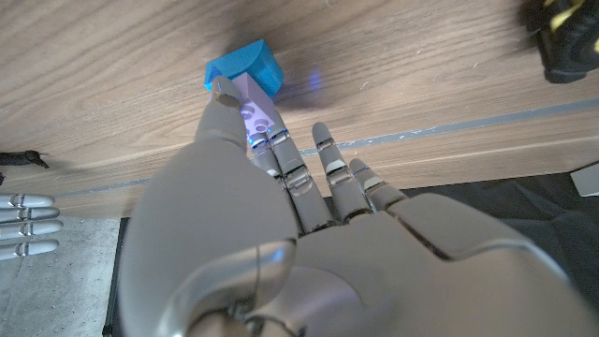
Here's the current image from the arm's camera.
Distance of pixel column 319, row 22 relative to pixel column 131, row 142 (centimetres)? Roughly is fine.
26
Looking at this photo, would you say pixel column 65, row 22 is nearer to the camera than pixel column 131, row 142? True or false?
true
How long would a straight line from pixel column 515, row 117 to pixel column 493, row 44 be (centimetres)? Roughly is fine.
14
Looking at this photo, is pixel column 319, row 22 or pixel column 486, row 87 farther from where the picture was taken?
pixel column 486, row 87
How far does pixel column 257, row 27 lie from the point of view of this shot (centimetres)? Roughly is fine.
13
Say the depth of pixel column 515, row 117. In centimetres, please. Roughly is fine.
23
